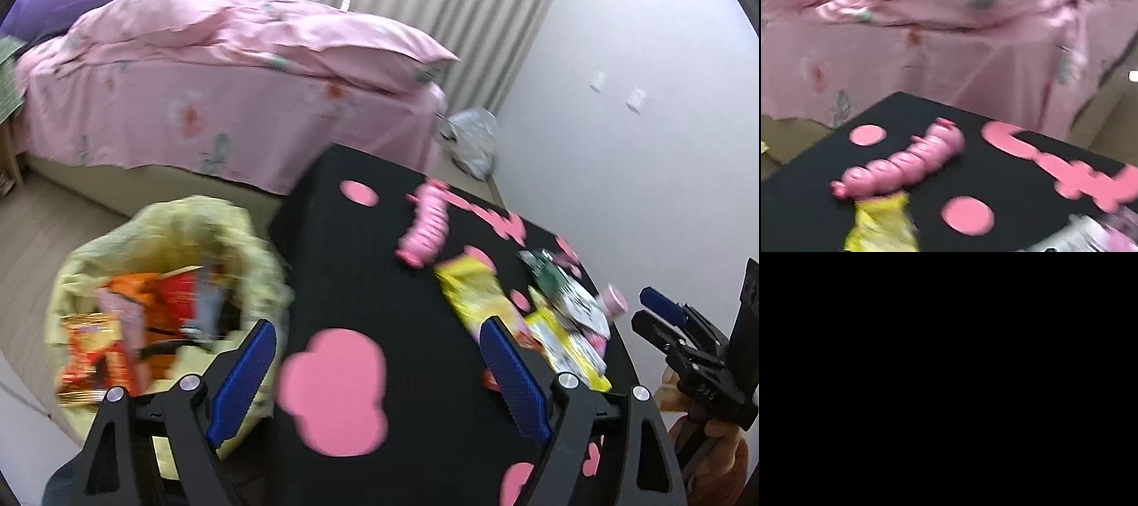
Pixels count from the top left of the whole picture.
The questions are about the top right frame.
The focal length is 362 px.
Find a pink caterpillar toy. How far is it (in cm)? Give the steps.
Location: (901, 167)
Endpoints: (892, 154), (910, 186)
Apparent span = sqrt((910 - 892)**2 + (186 - 154)**2) = 37 px
Actual span ~ 3.6 cm
Distance from the camera = focal length * actual span / apparent span = 362 * 3.6 / 37 = 35.2 cm
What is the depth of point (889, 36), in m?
0.592
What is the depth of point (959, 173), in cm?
37.0
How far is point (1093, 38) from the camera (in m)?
0.733
